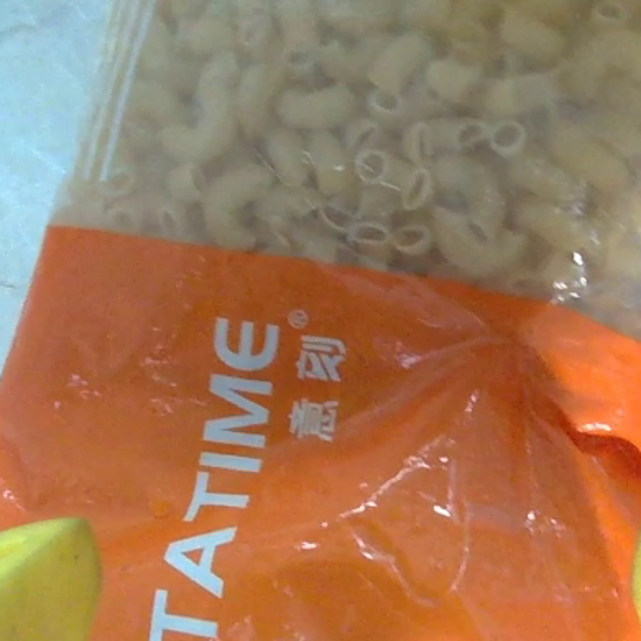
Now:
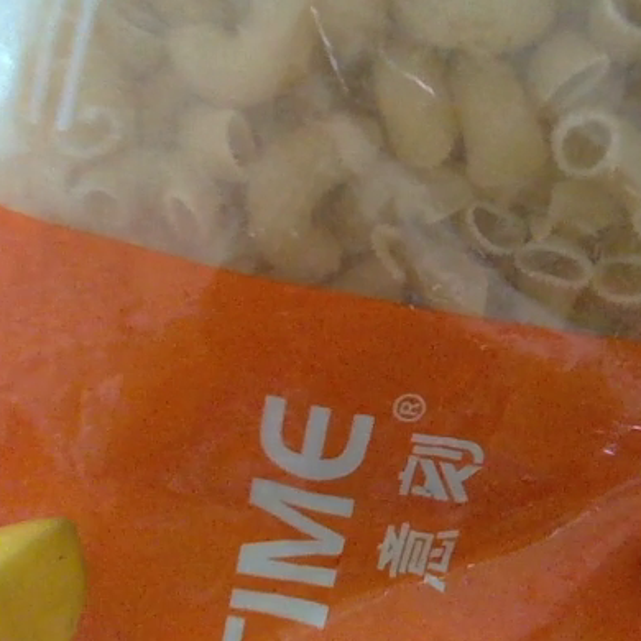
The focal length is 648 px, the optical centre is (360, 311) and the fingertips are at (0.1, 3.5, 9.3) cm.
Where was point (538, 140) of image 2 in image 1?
[350, 168]
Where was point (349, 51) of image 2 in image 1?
[252, 132]
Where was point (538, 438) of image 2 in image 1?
[375, 336]
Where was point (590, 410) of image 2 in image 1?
[402, 316]
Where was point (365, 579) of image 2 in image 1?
[283, 439]
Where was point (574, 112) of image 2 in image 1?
[363, 151]
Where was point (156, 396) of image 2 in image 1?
[153, 326]
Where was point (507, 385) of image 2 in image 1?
[352, 302]
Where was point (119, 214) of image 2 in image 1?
[133, 223]
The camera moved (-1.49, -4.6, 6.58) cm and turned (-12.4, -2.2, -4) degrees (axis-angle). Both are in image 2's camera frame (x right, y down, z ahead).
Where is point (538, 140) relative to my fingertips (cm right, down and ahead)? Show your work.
Match in image 1: (350, 168)
Lens distortion: small
With the camera's turn undone = (350, 168) rotated by (12.4, 2.2, 4) degrees = (391, 11)
Disparity in x = 391 − 538 = -147 px
Pixels from centre = 391 − 360 = 31 px
Depth = (focal length × move right − pixels from centre × move ahead) ÷ disparity = (648 × (-1.49) − 31 × 6.58) ÷ (-147) = (-965.52 − 203.98) ÷ (-147) = -1169.5 ÷ (-147) = 8.0 cm
Right of the camera = (x − centre x) × depth ÷ focal length = (538 − 360) × 8.0 ÷ 648 = 2.2 cm
Down from the camera = (y − centre y) × depth ÷ focal length = (140 − 311) × 8.0 ÷ 648 = -2.1 cm
Offset = (right, down, depth) − fingertips = (2.2, -2.1, 8.0) − (0.1, 3.5, 9.3) = (2.1, -5.6, -1.3) cm
Between the fingers? no
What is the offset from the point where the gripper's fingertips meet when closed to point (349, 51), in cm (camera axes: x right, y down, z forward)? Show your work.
Match in image 1: (252, 132)
Lens distortion: small
With the camera's turn undone = (252, 132) rotated by (12.4, 2.2, 4) degrees = (288, -37)
Disparity in y = -37 − 51 = -88 px
Pixels from centre = -37 − 311 = -348 px
Depth = (focal length × move down − pixels from centre × move ahead) ÷ disparity = (648 × (-4.6) − (-348) × 6.58) ÷ (-88) = (-2980.8 − (-2289.84)) ÷ (-88) = -690.96 ÷ (-88) = 7.9 cm
Right of the camera = (x − centre x) × depth ÷ focal length = (349 − 360) × 7.9 ÷ 648 = -0.1 cm
Down from the camera = (y − centre y) × depth ÷ focal length = (51 − 311) × 7.9 ÷ 648 = -3.2 cm
Offset = (right, down, depth) − fingertips = (-0.1, -3.2, 7.9) − (0.1, 3.5, 9.3) = (-0.2, -6.7, -1.4) cm
Between the fingers? no
